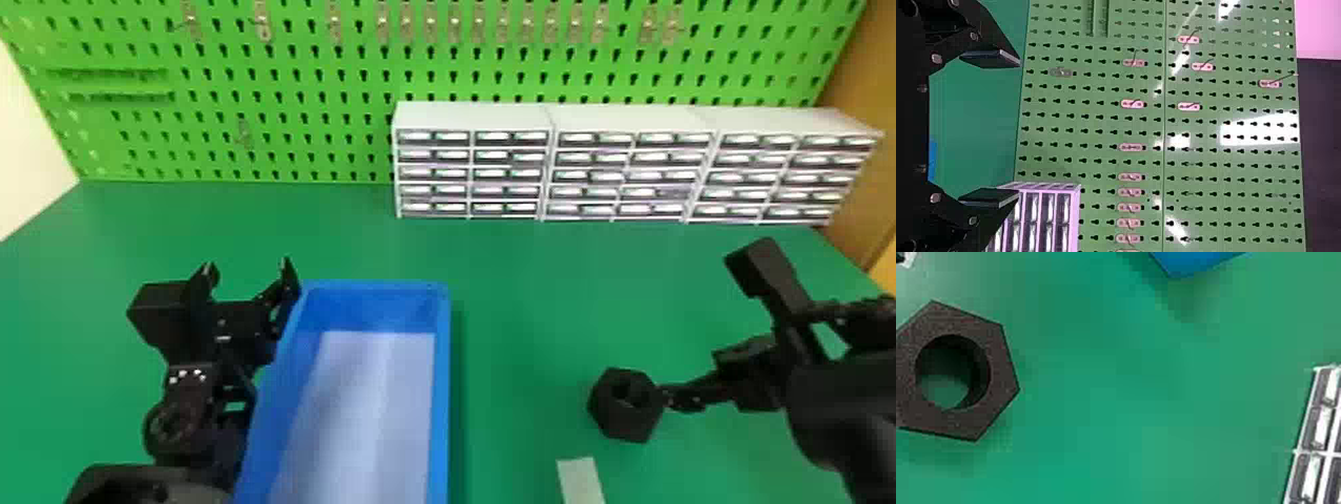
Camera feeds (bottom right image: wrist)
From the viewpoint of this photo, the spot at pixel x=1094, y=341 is 356 millimeters away.
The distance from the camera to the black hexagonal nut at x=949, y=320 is 219 millimeters.
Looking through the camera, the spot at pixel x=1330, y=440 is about 561 millimeters away.
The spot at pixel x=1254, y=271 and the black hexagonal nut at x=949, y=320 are 477 millimeters apart.
